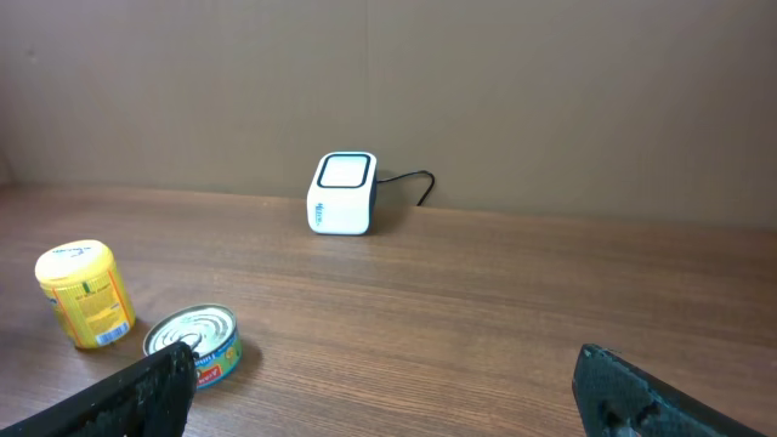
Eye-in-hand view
The longest measurement of the yellow can near (84,293) is around 101 mm.
The estimated depth of the scanner near (344,192) from the camera is 547 mm.
